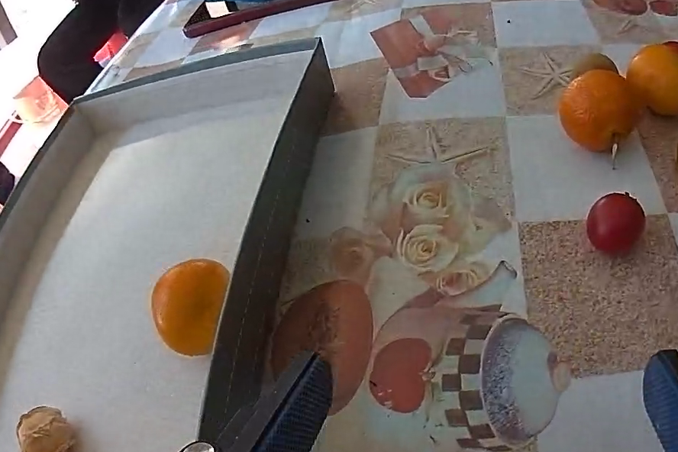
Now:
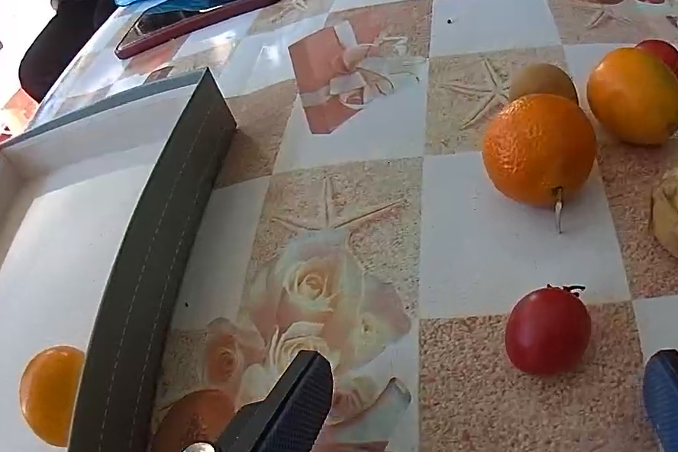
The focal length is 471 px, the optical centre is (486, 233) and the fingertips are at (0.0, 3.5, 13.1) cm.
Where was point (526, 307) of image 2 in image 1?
[600, 207]
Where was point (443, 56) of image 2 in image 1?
[509, 47]
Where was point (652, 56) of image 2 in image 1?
[674, 51]
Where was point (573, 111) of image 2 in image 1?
[624, 83]
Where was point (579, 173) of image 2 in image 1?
[628, 127]
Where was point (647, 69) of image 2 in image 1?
[671, 60]
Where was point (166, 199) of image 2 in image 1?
[295, 137]
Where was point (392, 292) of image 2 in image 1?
[495, 204]
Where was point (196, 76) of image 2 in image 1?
[307, 44]
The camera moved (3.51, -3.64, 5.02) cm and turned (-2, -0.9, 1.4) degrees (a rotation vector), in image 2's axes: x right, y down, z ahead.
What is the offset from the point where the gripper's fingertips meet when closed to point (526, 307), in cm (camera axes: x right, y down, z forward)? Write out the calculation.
Match in image 1: (600, 207)
Lens distortion: small
Without the rotation = (600, 207) rotated by (2, 0.9, -1.4) degrees = (607, 187)
Parallax in y = 187 - 307 = -120 px
Pixels from centre = 187 - 233 = -46 px
Depth = (focal length × move down - pixels from centre × move ahead) / parallax = (471 × (-3.64) - (-46) × 5.02) / (-120) = (-1714.44 - (-230.92)) / (-120) = -1483.52 / (-120) = 12.4 cm
Right of the camera = (x - centre x) × depth / focal length = (526 - 486) × 12.4 / 471 = 1.1 cm
Down from the camera = (y - centre y) × depth / focal length = (307 - 233) × 12.4 / 471 = 1.9 cm
Offset = (right, down, depth) - fingertips = (1.1, 1.9, 12.4) - (0.0, 3.5, 13.1) = (1.1, -1.6, -0.7) cm
If I closed now, would that point be between the fingertips? maybe
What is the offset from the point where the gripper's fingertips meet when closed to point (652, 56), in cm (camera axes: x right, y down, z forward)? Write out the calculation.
Match in image 1: (674, 51)
Lens distortion: too large to triangulate
Estimated depth ≈ 15.4 cm
Right of the camera ≈ 6.0 cm
Down from the camera ≈ -6.4 cm
Offset = (right, down, depth) - fingertips = (6.0, -6.4, 15.4) - (0.0, 3.5, 13.1) = (6.0, -9.9, 2.3) cm
If I closed now, would that point be between the fingertips? no
